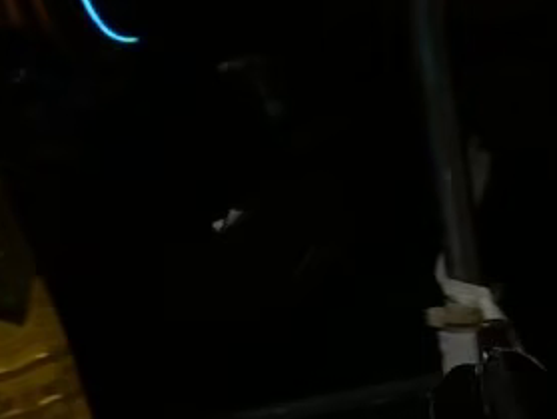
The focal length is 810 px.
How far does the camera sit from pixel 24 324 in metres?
0.32

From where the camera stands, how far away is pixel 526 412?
80 millimetres

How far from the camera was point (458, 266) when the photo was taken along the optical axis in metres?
0.31

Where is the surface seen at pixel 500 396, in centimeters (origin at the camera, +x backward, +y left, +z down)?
(-8.3, -2.4, 2.0)

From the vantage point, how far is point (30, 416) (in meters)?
0.33

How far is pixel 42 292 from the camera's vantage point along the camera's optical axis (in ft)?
1.08

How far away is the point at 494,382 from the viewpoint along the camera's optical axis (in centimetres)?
8.5

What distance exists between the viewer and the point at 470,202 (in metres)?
0.31

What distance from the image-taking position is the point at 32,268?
1.078 ft

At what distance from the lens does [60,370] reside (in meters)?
0.33
